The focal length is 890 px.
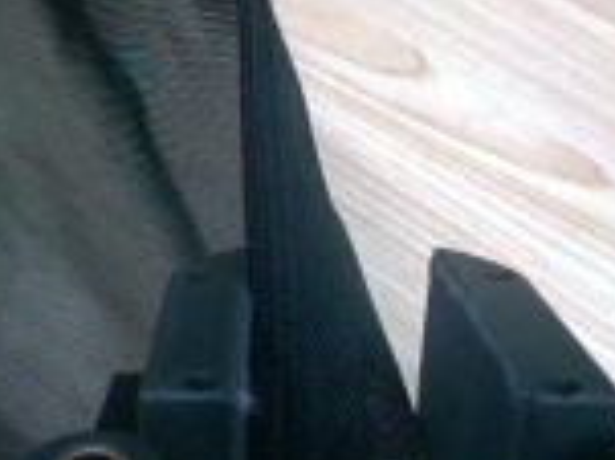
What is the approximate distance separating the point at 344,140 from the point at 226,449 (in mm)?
137

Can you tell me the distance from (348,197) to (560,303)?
50 millimetres

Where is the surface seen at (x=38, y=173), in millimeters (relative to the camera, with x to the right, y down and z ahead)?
(-55, -12, 179)

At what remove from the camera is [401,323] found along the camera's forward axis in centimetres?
17.9

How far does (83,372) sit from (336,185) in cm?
7.0

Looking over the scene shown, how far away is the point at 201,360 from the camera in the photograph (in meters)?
0.077

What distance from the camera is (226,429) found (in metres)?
0.072

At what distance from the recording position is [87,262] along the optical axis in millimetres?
170

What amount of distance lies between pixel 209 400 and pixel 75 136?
12.4cm

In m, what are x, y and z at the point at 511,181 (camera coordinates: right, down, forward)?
(0.046, -0.011, 0.205)

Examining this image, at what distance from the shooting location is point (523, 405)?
7.4 cm

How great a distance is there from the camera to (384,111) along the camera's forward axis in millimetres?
210

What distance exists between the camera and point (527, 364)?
0.079 meters

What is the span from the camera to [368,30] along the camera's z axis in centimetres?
22.5

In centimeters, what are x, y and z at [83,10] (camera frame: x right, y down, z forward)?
(-4.8, -4.7, 19.1)

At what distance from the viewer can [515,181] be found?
206 millimetres

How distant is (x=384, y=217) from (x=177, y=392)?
4.92 inches
